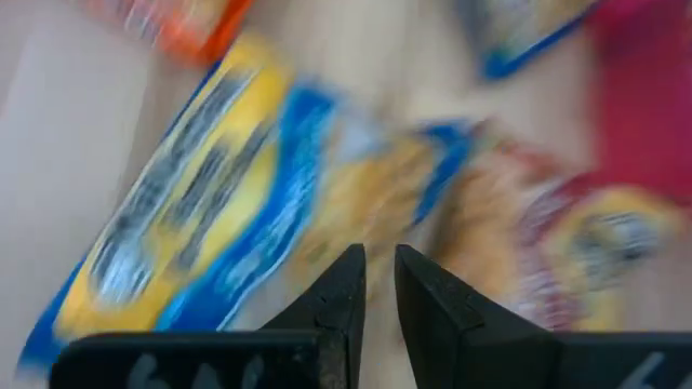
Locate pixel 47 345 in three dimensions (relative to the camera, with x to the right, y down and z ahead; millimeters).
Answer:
(-97, 47, 112)

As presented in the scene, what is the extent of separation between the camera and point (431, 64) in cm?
21.7

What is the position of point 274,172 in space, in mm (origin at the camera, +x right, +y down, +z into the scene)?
(-29, -10, 135)

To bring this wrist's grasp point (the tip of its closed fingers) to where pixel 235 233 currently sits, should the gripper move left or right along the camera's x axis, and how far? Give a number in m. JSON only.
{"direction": "left", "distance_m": 0.051}

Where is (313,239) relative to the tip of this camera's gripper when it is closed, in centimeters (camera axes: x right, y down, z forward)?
(-2.4, -0.3, 2.5)

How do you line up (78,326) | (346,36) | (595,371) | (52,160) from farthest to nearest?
1. (346,36)
2. (52,160)
3. (78,326)
4. (595,371)

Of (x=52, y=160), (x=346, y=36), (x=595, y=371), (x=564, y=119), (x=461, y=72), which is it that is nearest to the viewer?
(x=595, y=371)

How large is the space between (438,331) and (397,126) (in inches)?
5.82

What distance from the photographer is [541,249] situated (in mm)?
171

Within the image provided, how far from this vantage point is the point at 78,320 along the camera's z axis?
0.113 meters

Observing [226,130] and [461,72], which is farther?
[461,72]

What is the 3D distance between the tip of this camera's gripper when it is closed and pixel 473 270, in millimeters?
77

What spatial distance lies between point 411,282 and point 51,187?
0.143 meters

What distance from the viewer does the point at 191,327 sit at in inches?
4.67

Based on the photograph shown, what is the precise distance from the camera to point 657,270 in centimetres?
26.3

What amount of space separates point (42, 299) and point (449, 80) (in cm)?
22.8

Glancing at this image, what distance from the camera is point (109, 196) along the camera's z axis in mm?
142

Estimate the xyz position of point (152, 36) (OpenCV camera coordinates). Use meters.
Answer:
(-0.087, -0.071, 0.153)

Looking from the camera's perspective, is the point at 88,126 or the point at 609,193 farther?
the point at 609,193

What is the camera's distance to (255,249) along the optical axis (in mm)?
127

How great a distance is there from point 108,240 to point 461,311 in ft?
0.385

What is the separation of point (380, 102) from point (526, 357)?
0.174 m

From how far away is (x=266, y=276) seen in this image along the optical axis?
12.6 cm

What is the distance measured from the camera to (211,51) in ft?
0.504

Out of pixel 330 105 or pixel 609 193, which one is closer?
pixel 330 105

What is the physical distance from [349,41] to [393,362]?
17.4 cm

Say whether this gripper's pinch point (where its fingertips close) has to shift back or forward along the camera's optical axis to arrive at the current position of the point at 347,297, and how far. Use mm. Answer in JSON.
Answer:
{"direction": "back", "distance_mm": 40}
